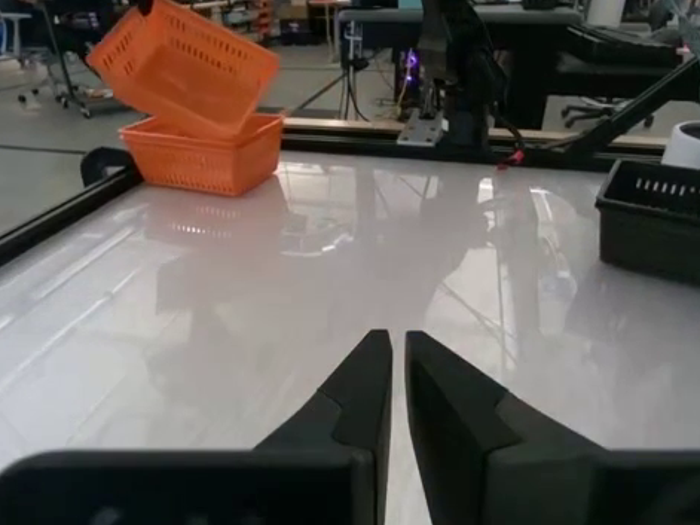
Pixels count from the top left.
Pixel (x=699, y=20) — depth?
Roughly 50.3 cm.

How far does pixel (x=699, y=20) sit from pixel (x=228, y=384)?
Best guess: 59.3 cm.

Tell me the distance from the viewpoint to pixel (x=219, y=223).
It's roughly 54.4 cm from the lens.

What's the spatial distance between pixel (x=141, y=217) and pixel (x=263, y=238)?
Best guess: 16.0 cm.

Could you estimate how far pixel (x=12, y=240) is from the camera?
Somewhere near 47.0 cm.

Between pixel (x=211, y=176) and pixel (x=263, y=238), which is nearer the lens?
I'd say pixel (x=263, y=238).

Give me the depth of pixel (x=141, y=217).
The depth is 55.7 cm.

